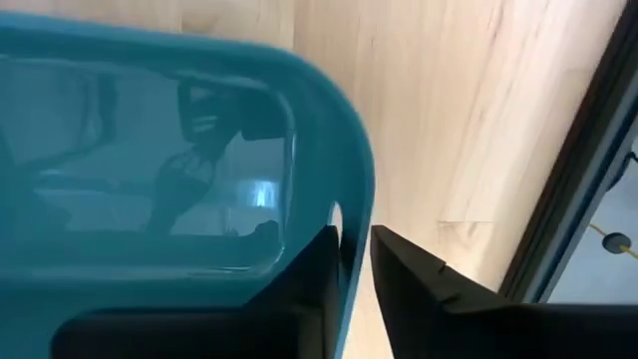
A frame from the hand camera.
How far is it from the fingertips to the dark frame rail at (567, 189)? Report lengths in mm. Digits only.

152

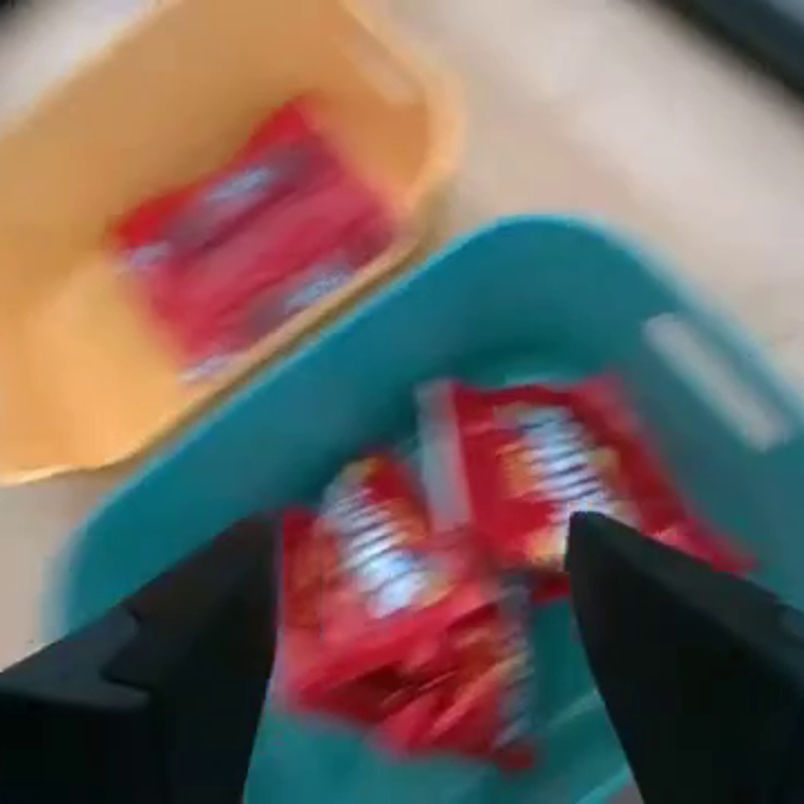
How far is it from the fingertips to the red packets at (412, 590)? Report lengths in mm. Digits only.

110

